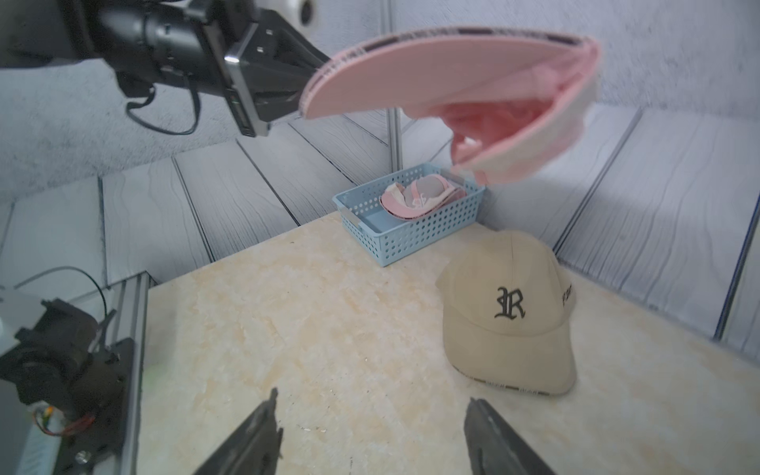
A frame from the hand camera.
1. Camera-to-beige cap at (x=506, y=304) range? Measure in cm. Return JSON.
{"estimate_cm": 35.9}
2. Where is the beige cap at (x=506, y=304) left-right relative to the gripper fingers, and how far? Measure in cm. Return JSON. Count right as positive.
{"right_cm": 17.6}
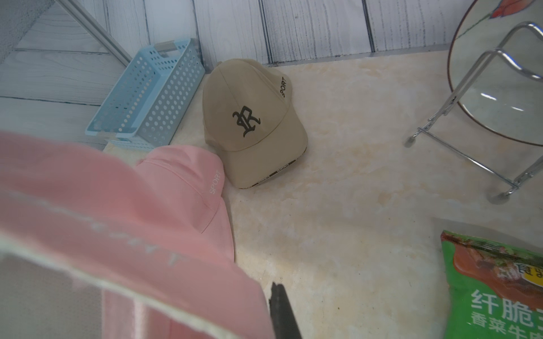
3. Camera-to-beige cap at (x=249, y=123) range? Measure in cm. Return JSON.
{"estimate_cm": 32.4}
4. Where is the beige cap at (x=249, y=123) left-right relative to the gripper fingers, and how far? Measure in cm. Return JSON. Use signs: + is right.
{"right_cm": -3.4}
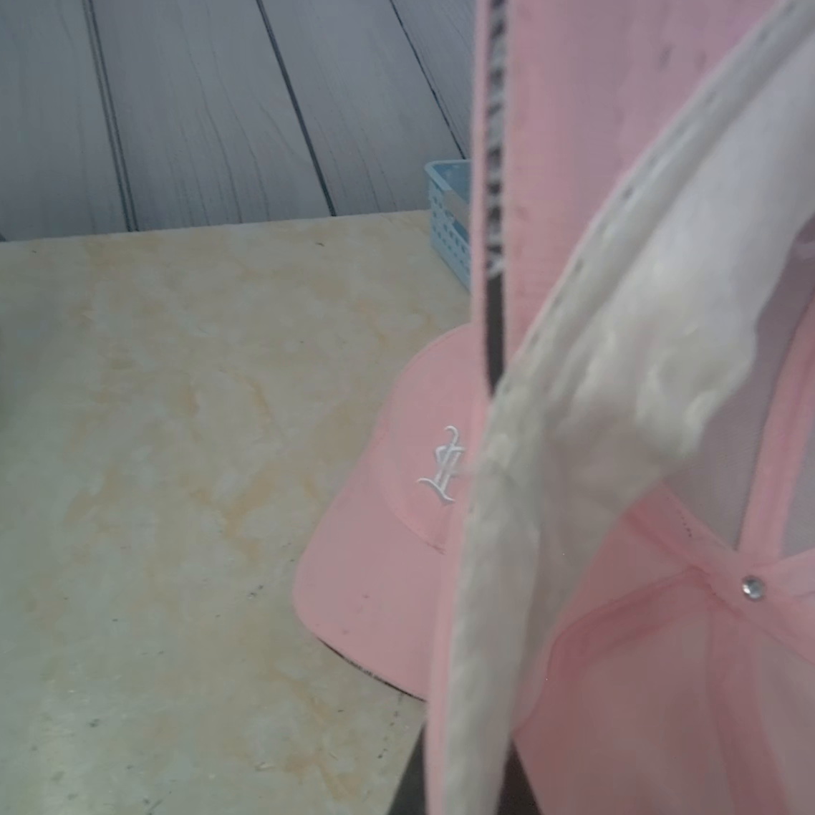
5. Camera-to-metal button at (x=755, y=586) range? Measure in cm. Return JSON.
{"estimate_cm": 18.5}
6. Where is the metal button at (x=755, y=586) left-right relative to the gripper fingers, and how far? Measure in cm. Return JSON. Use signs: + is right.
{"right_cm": 11.0}
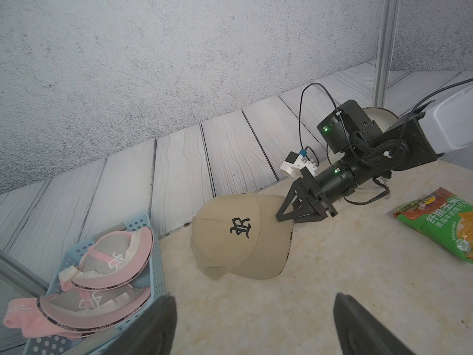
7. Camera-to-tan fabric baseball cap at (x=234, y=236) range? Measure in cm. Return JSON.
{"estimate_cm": 39.8}
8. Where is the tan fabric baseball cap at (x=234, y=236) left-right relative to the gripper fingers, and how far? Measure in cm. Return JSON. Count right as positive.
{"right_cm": -2.8}
